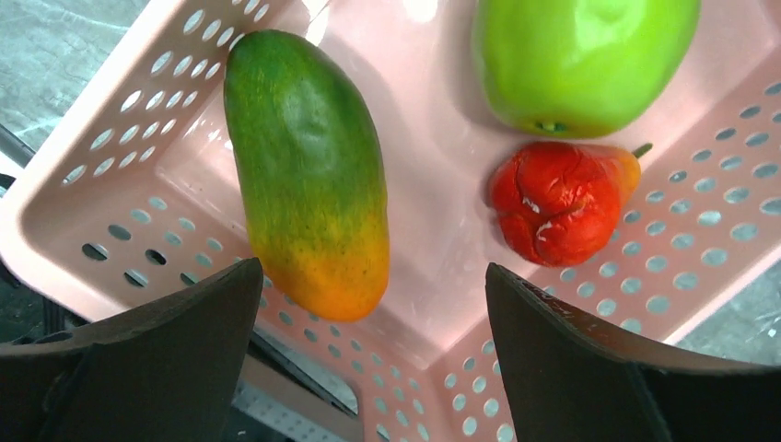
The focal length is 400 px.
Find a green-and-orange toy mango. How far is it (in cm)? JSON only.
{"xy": [302, 131], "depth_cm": 13.3}
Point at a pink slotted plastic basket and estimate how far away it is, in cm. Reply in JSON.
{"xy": [122, 212], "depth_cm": 15.6}
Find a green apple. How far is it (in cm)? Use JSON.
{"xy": [578, 59], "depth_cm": 12.5}
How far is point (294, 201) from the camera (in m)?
0.141
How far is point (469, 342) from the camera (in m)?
0.239
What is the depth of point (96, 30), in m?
0.166
